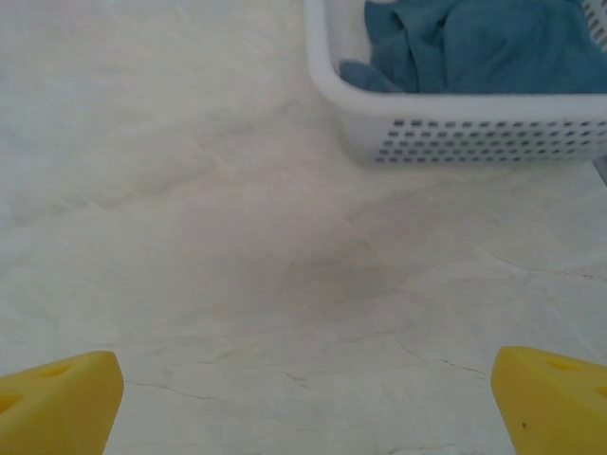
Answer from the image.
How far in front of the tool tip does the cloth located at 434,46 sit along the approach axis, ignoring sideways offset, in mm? The along-axis distance from the fingertips to the cloth located at 434,46 works out to 279 millimeters.
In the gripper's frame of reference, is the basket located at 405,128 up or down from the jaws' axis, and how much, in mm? In the tool frame, the vertical correction needed to align with the basket located at 405,128 is 28 millimeters up.
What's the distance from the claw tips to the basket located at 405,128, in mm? Straight-line range from the fingertips to the basket located at 405,128: 172 millimeters.
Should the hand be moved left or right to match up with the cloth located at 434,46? For alignment with the cloth located at 434,46, the direction of travel is right.
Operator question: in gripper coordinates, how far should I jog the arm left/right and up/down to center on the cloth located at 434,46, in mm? The alignment correction needed for the cloth located at 434,46 in the tool frame is 111 millimeters right and 72 millimeters up.
